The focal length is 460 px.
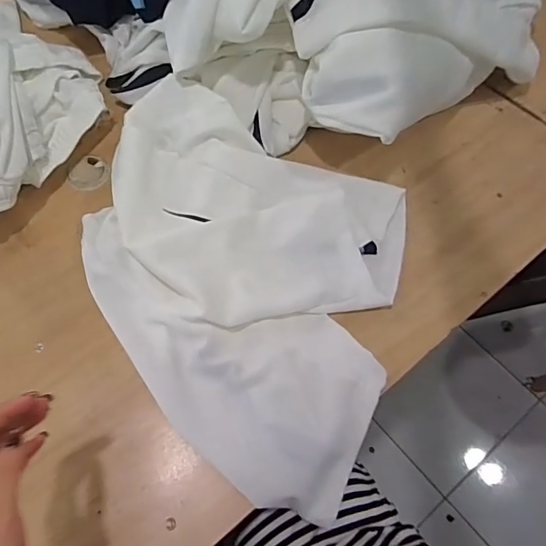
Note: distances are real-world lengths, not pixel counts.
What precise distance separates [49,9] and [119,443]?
29.40 inches

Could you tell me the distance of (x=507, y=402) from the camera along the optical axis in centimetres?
134.9

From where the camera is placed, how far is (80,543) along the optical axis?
1.486 feet

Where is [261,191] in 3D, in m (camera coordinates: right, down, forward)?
(-0.020, -0.112, 0.631)

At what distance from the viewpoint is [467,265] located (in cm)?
63.5

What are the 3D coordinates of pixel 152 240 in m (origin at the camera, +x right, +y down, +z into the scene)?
(-0.153, -0.041, 0.557)

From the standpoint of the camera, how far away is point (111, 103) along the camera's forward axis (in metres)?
0.714

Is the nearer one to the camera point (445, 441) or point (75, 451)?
point (75, 451)

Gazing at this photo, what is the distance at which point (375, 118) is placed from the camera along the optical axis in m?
0.586

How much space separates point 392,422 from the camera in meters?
1.291

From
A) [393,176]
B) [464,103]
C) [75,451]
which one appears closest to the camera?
[75,451]

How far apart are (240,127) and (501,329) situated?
44.72 inches

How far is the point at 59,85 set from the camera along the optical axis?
63.4cm

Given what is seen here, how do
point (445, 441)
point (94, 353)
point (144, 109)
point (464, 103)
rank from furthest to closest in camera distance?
1. point (445, 441)
2. point (464, 103)
3. point (144, 109)
4. point (94, 353)

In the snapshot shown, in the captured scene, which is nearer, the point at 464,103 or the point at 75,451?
the point at 75,451

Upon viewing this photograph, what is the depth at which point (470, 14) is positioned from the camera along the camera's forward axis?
0.647m

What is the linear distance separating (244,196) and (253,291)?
136 mm

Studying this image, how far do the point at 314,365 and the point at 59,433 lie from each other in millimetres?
299

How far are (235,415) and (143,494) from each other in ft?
0.429

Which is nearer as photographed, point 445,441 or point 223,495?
point 223,495

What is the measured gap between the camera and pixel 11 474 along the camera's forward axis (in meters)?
0.293

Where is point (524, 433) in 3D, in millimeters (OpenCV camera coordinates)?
(675, 439, 1376)

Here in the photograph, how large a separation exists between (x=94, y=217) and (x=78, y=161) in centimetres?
12.4
